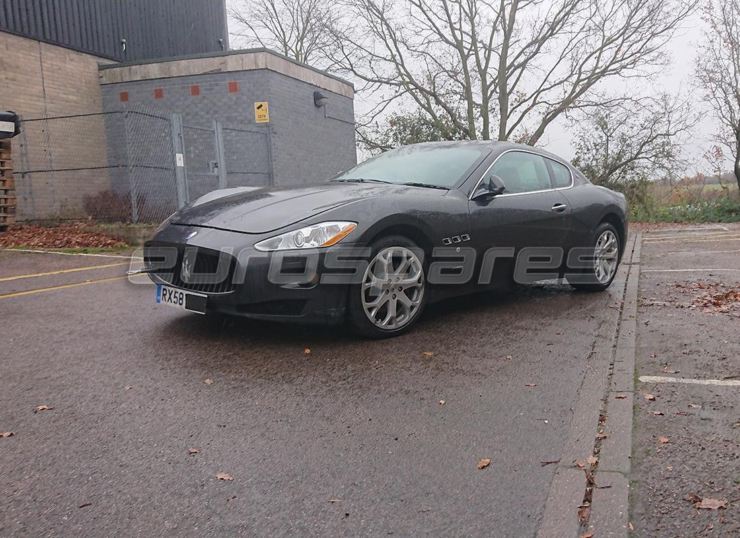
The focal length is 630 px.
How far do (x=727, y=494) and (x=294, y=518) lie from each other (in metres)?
1.52

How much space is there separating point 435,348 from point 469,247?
0.98 metres

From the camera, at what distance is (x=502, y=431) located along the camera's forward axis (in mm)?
2850

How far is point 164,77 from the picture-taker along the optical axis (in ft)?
48.2

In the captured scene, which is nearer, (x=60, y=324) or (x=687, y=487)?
(x=687, y=487)

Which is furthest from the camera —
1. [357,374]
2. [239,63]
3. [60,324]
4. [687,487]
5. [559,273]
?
[239,63]

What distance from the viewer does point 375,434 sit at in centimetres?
280

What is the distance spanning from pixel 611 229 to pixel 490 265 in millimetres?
2099

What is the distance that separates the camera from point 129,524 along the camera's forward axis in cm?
206

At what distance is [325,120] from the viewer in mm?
17281

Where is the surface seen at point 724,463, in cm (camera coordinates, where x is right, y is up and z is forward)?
(139, -76, 248)

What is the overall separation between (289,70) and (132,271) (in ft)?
29.3

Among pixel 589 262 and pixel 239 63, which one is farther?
pixel 239 63

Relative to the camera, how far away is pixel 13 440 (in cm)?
268

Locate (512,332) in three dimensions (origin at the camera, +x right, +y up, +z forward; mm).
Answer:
(1045, -467, 4656)

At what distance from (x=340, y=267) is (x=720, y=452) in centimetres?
229

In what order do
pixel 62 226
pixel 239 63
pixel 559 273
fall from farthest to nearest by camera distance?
1. pixel 239 63
2. pixel 62 226
3. pixel 559 273

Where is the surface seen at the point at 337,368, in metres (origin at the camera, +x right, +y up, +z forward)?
(-0.19, -0.58, 3.72)

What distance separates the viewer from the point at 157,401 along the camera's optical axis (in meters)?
3.15

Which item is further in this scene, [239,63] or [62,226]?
[239,63]

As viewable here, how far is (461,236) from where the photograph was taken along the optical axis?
15.6 ft

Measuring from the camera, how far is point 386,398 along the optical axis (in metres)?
3.24

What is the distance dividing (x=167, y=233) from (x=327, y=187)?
1.24 m
